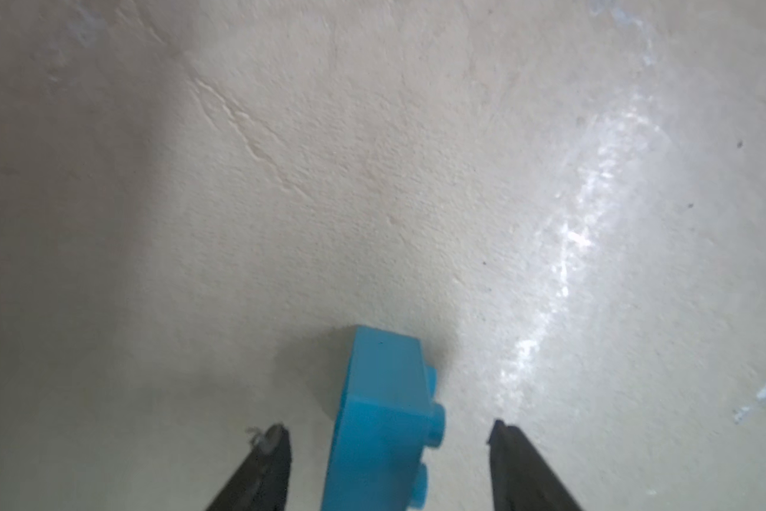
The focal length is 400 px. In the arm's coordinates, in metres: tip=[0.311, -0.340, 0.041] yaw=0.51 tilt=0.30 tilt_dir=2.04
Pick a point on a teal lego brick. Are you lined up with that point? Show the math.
Teal lego brick: pixel (376, 442)
Where the gripper would land: (398, 445)
Gap right in the picture ≈ -0.004 m
Gap up in the picture ≈ 0.011 m
Picture right, in the arm's axes = (cos(yaw), sin(yaw)) = (cos(0.51), sin(0.51)) = (0.873, 0.488)
Picture up, in the arm's axes = (-sin(yaw), cos(yaw)) = (-0.488, 0.873)
Move = gap right * picture right + gap up * picture up = -0.004 * (0.873, 0.488) + 0.011 * (-0.488, 0.873) = (-0.009, 0.008) m
Goal = tip + move = (0.311, -0.340) + (-0.009, 0.008) = (0.302, -0.332) m
Distance to move = sqrt((-0.009)^2 + 0.008^2) = 0.012 m
Lined up (within 0.02 m)? 0.012 < 0.02, so yes
